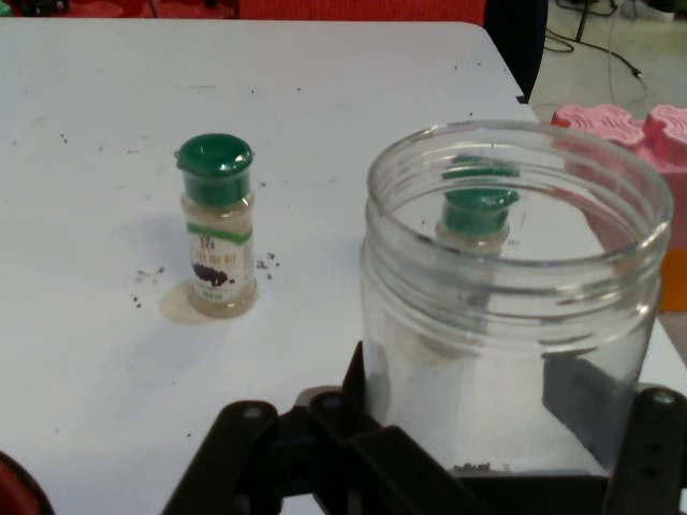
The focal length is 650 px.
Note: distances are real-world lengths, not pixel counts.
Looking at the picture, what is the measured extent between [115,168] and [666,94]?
1701mm

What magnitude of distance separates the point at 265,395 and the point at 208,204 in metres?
0.102

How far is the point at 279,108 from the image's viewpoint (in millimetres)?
575

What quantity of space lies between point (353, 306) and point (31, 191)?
0.255 m

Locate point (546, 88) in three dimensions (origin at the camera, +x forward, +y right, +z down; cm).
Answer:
(179.6, 55.7, -46.5)

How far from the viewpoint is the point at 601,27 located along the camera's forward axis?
6.996 feet

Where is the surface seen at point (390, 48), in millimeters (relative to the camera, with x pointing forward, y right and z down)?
(680, 48, -218)

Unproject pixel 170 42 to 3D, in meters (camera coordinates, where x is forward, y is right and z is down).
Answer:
(0.676, -0.179, -0.223)

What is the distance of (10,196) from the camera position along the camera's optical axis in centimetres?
46.3

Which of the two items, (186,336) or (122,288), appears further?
(122,288)

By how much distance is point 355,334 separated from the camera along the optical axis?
370 mm

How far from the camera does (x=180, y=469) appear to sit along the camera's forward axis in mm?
303

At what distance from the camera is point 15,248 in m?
0.420

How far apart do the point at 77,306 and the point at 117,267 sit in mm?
37

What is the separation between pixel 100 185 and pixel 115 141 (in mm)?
63

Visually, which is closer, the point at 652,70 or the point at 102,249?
the point at 102,249

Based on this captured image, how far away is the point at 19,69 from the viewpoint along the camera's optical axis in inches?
24.38

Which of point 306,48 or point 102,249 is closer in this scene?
point 102,249

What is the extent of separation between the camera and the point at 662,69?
1902 millimetres

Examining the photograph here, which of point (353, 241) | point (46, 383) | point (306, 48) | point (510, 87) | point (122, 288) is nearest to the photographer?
point (46, 383)

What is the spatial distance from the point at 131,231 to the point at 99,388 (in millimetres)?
133

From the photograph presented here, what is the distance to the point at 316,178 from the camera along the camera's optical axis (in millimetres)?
492

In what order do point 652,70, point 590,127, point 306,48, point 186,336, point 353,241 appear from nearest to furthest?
point 186,336 → point 353,241 → point 306,48 → point 590,127 → point 652,70
